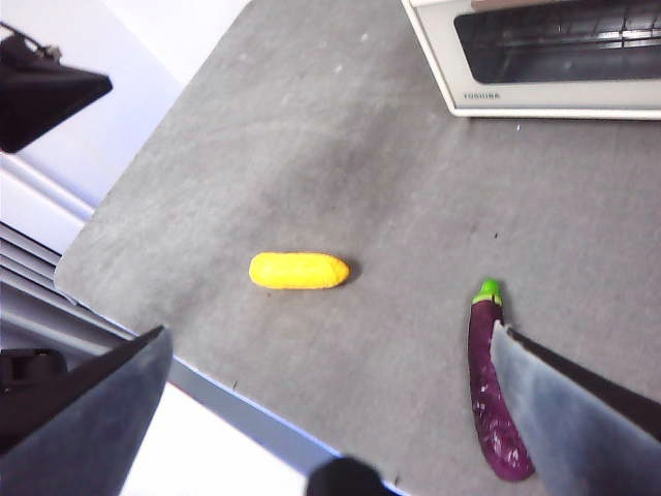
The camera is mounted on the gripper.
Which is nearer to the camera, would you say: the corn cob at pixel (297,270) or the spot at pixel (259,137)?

corn cob at pixel (297,270)

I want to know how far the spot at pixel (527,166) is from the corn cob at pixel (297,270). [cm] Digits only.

26.6

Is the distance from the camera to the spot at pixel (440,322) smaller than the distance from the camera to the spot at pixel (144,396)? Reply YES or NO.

NO

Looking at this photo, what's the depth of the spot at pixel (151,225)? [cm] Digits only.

77.4

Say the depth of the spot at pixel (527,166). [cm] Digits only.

48.6

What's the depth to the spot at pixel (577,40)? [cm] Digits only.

39.2

